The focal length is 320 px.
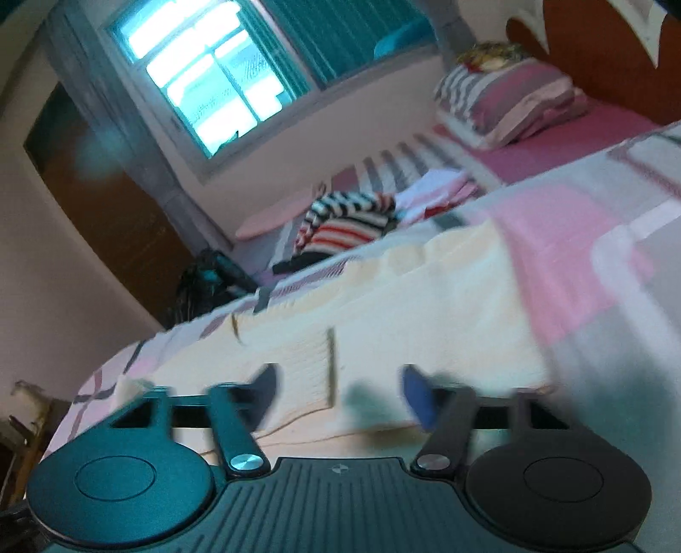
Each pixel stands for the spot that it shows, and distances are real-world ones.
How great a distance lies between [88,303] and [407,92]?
2596mm

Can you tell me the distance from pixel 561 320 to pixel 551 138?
1.04m

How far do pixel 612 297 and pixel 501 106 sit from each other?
106.2 cm

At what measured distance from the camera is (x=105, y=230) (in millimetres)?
1824

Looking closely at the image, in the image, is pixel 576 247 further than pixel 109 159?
No

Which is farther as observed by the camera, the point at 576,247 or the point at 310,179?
the point at 310,179

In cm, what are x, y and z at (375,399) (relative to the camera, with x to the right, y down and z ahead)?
(2.1, 6.7, 19.2)

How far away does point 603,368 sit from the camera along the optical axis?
0.12 metres

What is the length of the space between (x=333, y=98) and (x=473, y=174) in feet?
3.23

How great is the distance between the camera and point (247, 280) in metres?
0.87

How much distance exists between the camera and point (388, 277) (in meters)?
0.28

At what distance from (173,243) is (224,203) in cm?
46.0

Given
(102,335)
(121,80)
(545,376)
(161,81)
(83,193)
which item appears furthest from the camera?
(102,335)

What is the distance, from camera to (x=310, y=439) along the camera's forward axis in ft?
0.63

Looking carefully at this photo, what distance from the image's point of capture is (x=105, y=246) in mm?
1905

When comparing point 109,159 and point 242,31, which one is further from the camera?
point 109,159

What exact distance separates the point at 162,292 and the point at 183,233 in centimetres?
65.6

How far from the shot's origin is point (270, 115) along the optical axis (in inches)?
60.76

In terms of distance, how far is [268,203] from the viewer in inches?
70.68

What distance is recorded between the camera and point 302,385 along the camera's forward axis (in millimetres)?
234

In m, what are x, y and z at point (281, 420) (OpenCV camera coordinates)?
(-0.044, 0.092, 0.216)

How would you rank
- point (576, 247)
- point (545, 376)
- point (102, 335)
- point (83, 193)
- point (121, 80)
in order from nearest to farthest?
point (545, 376)
point (576, 247)
point (121, 80)
point (83, 193)
point (102, 335)

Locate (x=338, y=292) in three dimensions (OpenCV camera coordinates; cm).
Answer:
(-0.3, -0.2, 29.9)
